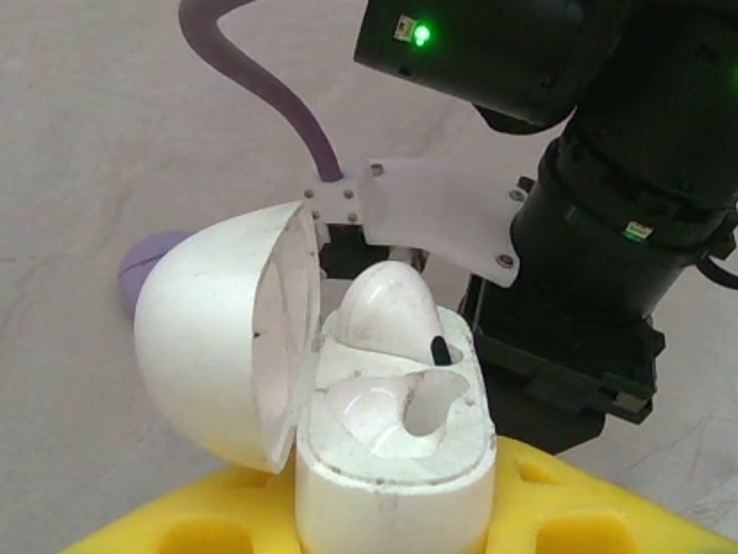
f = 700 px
(1) How far does the white charging case at (394, 465) sit from the lid at (226, 329)? Give it in centimeters.
Solution: 1.9 centimeters
(2) How far does pixel (465, 133) sit from pixel (140, 84)? Give it in centimeters.
Solution: 20.2 centimeters
(3) How far does pixel (58, 406) sit from pixel (215, 184)? Give it in centimeters.
Solution: 14.1 centimeters
